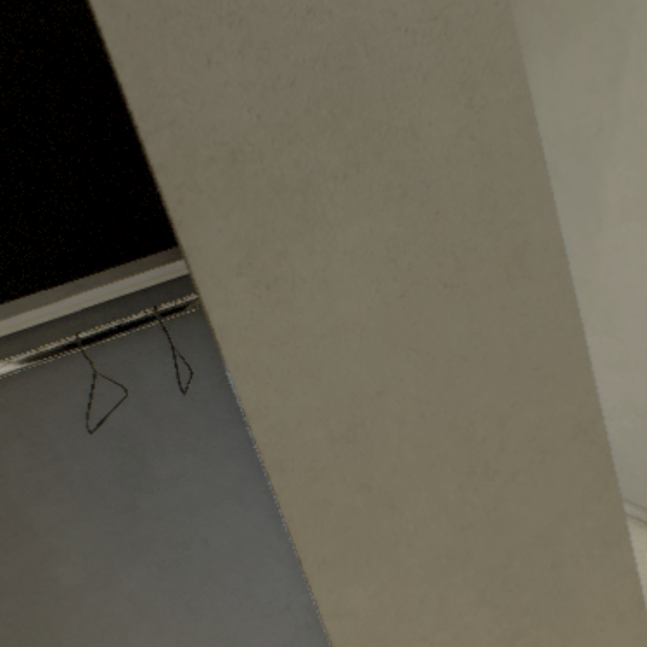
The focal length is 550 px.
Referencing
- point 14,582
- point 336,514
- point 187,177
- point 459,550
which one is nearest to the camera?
point 187,177

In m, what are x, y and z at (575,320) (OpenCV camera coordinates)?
(0.31, 0.00, 0.71)

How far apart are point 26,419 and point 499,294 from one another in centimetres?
104

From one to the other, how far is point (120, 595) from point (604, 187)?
2.27m

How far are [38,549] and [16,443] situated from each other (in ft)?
0.83

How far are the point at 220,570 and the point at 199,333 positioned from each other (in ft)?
1.94

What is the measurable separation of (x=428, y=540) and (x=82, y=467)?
88 cm

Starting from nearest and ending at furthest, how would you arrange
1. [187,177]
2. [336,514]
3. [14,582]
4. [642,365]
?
[187,177] → [336,514] → [14,582] → [642,365]

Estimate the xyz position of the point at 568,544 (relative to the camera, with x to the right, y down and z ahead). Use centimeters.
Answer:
(33, 30, 72)

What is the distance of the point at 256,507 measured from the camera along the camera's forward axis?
133cm

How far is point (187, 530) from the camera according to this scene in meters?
1.29

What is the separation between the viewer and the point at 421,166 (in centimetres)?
65

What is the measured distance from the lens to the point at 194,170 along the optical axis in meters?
0.59

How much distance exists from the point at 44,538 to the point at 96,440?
10.2 inches

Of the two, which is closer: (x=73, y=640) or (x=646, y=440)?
(x=73, y=640)

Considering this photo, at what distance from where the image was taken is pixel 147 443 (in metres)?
1.26

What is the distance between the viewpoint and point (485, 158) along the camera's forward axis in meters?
0.67

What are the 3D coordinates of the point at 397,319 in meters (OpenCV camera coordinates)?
(0.08, 0.00, 0.65)

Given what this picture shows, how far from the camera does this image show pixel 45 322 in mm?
1200

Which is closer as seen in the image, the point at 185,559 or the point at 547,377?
the point at 547,377

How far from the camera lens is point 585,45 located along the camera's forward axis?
2.23 meters

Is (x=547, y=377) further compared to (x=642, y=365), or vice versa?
(x=642, y=365)

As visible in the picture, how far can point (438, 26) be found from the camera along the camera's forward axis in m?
0.65
